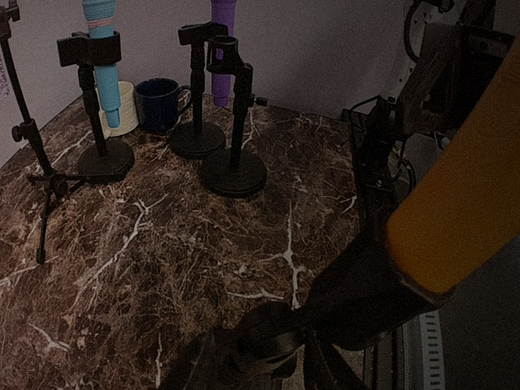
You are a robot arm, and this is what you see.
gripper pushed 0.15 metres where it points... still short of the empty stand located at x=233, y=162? Yes
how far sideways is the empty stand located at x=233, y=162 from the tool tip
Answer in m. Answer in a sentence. The horizontal offset in the image from the tool tip to the empty stand located at x=233, y=162 is 0.037 metres left.
